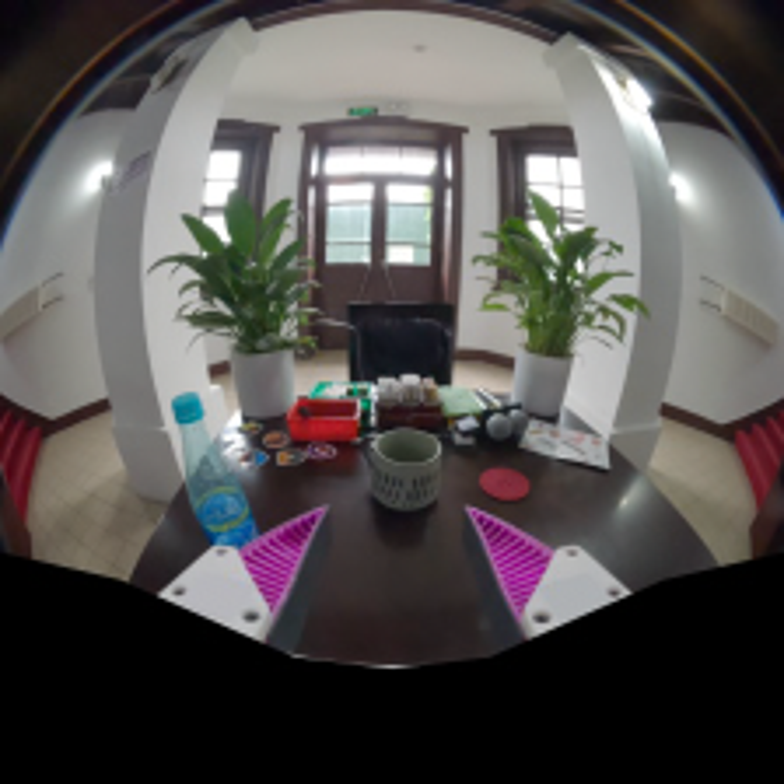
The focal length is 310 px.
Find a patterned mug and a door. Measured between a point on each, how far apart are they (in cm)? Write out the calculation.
Patterned mug: pixel (407, 467), depth ≈ 38.8 cm
Door: pixel (379, 225), depth ≈ 325.3 cm
Difference in the image plane ≈ 205.7 cm
Depth difference = 325.3 - 38.8 = 286.5 cm
Straight-line distance = √(difference in the image plane² + depth difference²) = √(205.7² + 286.5²) = 352.7 cm
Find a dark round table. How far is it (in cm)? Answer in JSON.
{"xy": [393, 579], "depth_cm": 30.9}
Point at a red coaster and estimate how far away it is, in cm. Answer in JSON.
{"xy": [505, 484], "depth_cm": 47.5}
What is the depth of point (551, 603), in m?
0.061
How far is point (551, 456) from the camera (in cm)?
54.9
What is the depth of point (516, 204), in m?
2.822
